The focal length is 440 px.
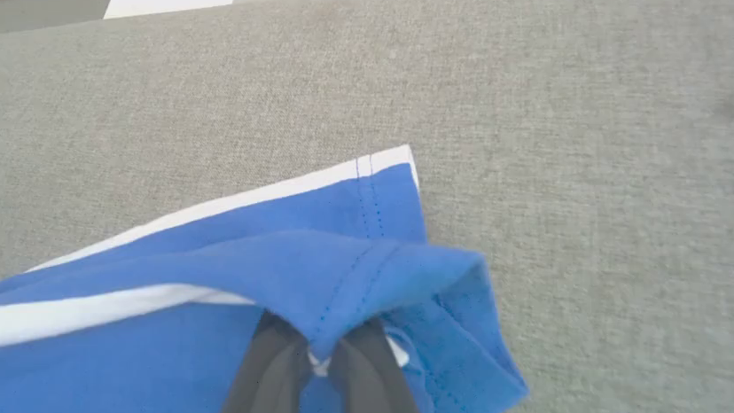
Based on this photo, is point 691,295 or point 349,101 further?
point 349,101

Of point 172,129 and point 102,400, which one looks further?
point 172,129

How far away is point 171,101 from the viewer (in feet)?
0.693

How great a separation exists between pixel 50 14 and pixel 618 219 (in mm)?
1116

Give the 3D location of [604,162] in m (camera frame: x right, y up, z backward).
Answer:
(0.078, 0.014, -0.157)

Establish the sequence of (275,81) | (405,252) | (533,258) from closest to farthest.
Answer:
(405,252) → (533,258) → (275,81)

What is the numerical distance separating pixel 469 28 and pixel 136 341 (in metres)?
0.176

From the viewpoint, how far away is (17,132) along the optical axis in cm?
22.9

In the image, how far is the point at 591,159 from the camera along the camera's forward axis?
159 mm

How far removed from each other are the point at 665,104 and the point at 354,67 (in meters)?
0.114

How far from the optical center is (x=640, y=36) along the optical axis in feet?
0.578

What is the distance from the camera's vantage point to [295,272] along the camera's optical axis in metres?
0.092

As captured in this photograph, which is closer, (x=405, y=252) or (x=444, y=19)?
(x=405, y=252)

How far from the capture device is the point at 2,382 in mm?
131

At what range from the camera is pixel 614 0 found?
0.612 feet

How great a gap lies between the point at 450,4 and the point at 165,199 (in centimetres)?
15.3

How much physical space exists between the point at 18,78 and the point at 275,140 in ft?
0.663

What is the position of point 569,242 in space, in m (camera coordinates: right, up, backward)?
(0.064, -0.012, -0.149)

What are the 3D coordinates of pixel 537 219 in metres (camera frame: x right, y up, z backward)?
(0.056, -0.004, -0.154)

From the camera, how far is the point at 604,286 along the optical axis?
5.57 inches

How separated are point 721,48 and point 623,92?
3.7 centimetres

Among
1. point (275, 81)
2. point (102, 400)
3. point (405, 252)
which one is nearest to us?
point (405, 252)

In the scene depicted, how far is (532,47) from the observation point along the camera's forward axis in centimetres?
18.3
